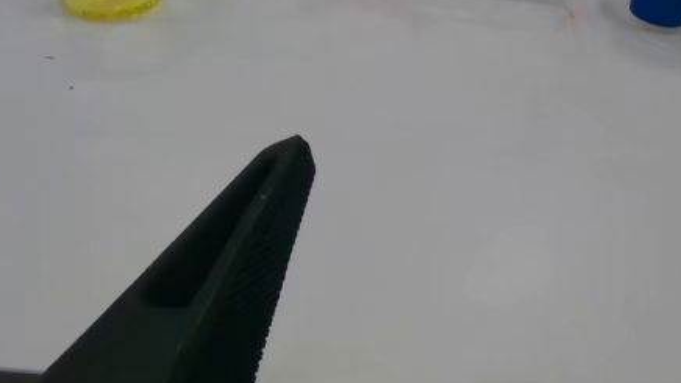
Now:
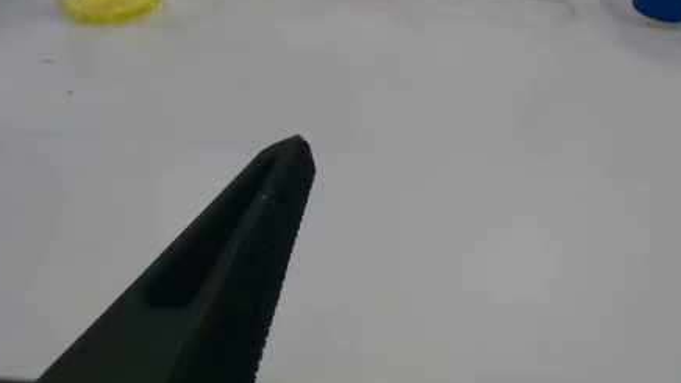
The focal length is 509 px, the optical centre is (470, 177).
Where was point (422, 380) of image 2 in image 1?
[420, 376]
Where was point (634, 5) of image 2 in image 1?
[632, 9]
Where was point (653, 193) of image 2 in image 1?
[649, 195]
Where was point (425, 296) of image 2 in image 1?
[423, 293]
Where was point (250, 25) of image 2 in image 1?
[251, 24]
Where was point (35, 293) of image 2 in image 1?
[35, 286]
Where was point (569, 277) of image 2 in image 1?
[565, 276]
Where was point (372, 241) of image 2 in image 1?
[371, 239]
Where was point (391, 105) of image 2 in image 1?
[390, 105]
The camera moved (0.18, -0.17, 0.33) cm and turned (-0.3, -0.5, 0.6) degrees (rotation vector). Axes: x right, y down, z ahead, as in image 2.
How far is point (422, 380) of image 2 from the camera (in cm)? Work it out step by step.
Same point in image 1: (420, 376)
Lens distortion: small
Corrected for the turn = (420, 376) rotated by (0.3, 0.5, -0.6) degrees = (427, 373)
Shift in y = 373 - 380 = -7 px, too small to triangulate
Depth by eye ≈ 22.2 cm
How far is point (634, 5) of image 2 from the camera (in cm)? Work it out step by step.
Same point in image 1: (632, 9)
Lens distortion: small
Corrected for the turn = (632, 9) rotated by (0.3, 0.5, -0.6) degrees = (635, 4)
Shift in x = 635 - 634 = 1 px, too small to triangulate
Depth by eye ≈ 49.9 cm
